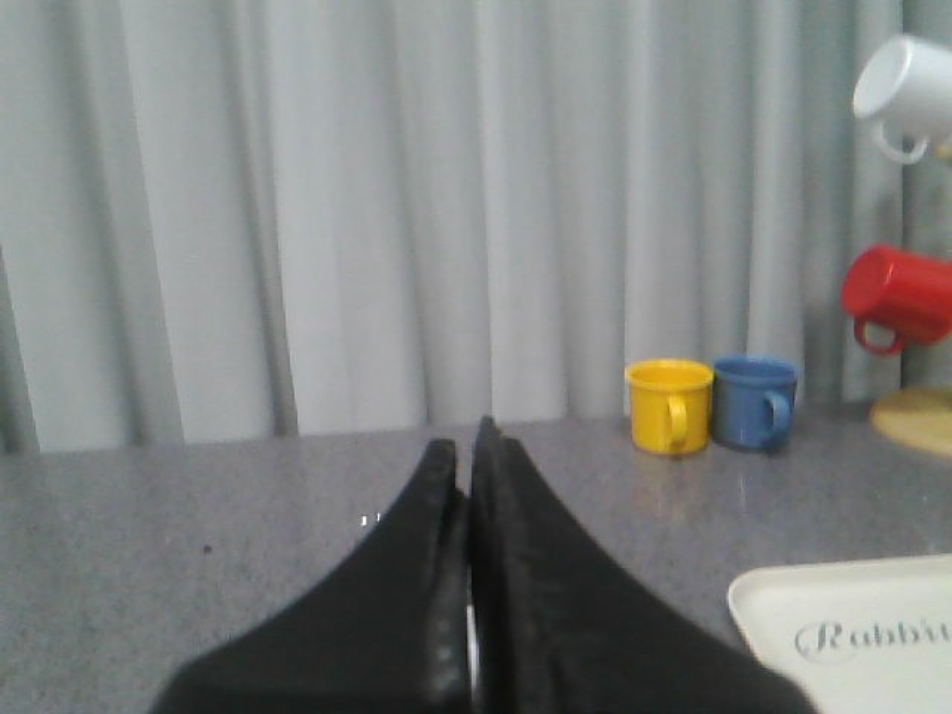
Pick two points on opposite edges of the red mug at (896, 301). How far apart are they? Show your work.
Physical size ≈ 9.1 cm
Endpoints: (896, 249), (896, 351)
Size in the image = 351 - 249 = 102 px
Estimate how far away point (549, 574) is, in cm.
7.7
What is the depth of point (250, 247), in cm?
70.0
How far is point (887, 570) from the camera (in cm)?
44.3
